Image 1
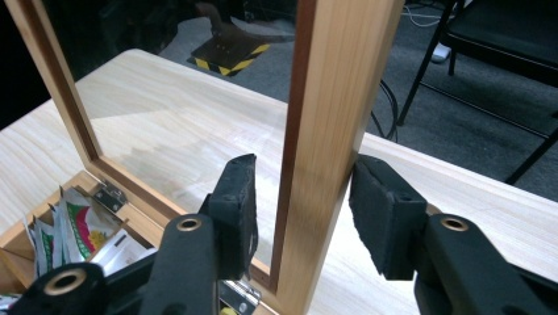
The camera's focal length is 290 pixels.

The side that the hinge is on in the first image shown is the left.
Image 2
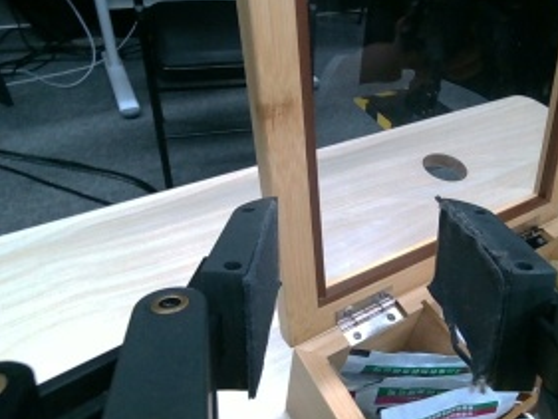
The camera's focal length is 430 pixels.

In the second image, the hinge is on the right.
